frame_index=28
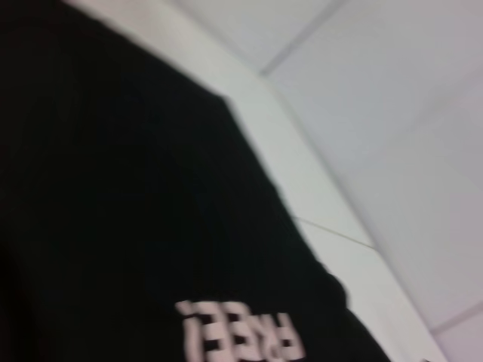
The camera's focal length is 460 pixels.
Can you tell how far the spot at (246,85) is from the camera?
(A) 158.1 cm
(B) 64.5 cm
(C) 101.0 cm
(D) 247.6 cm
C
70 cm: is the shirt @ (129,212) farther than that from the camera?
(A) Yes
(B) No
B
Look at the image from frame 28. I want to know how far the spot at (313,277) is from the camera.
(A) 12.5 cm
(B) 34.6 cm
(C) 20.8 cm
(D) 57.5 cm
D
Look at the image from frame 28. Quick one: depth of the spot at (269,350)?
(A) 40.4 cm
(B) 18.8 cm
A
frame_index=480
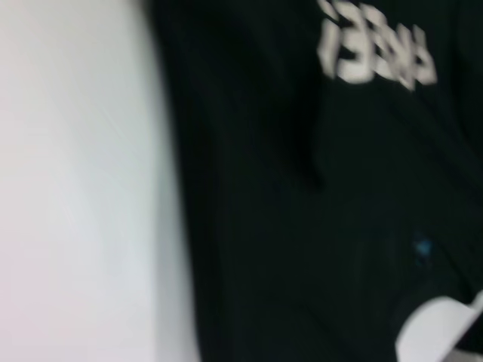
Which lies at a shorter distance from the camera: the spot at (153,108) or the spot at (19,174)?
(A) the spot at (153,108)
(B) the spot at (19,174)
B
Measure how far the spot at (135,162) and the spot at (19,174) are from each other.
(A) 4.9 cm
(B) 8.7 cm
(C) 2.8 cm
A
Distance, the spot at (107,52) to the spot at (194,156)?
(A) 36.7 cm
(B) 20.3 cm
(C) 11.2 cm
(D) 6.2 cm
D
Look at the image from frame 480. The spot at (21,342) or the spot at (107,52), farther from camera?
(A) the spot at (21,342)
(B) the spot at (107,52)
B
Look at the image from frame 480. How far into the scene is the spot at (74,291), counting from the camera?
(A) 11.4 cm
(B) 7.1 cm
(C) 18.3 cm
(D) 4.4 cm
C
